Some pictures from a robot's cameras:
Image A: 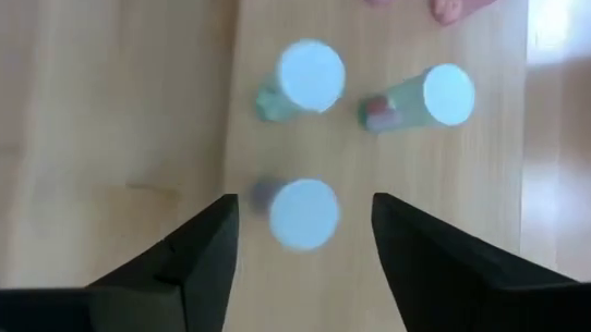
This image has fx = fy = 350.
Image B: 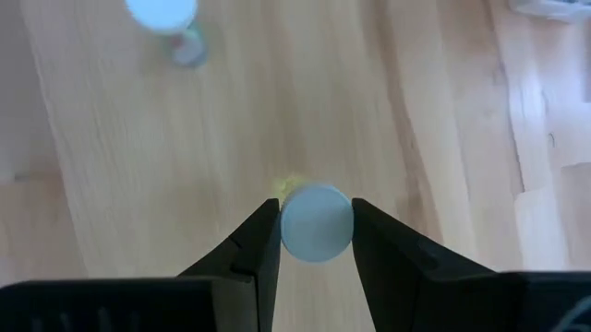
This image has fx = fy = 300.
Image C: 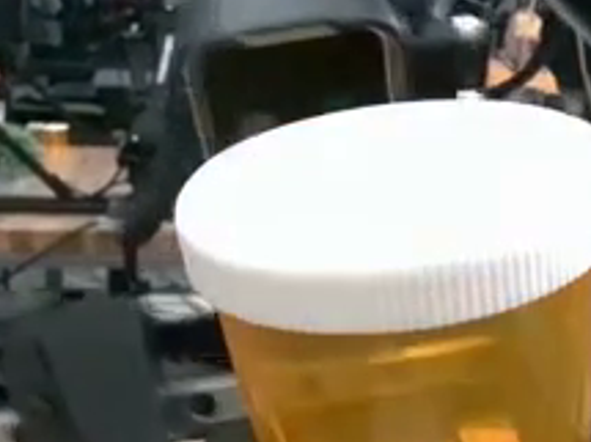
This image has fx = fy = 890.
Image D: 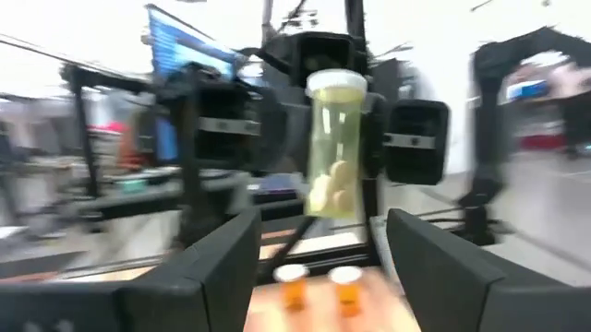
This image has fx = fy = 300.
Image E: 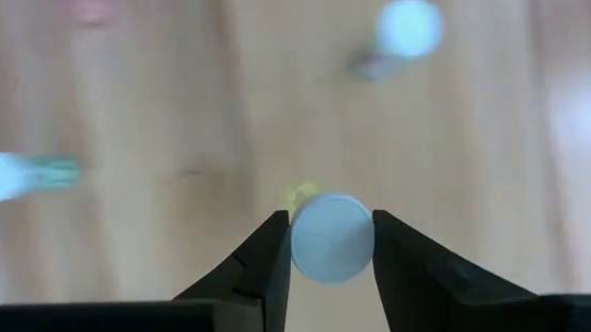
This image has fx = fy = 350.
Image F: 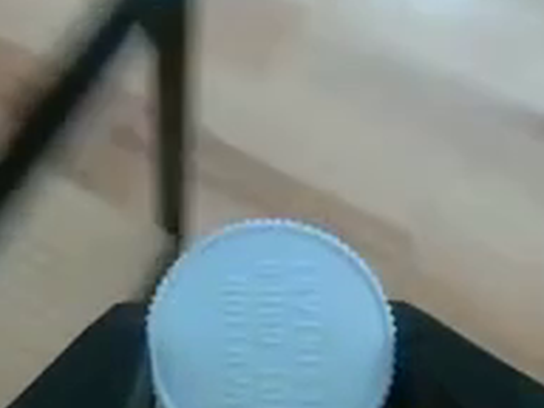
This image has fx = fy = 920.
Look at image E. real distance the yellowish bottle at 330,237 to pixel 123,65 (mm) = 217
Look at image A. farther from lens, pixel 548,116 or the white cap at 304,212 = pixel 548,116
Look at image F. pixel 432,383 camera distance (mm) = 90
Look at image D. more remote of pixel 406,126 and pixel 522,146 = pixel 522,146
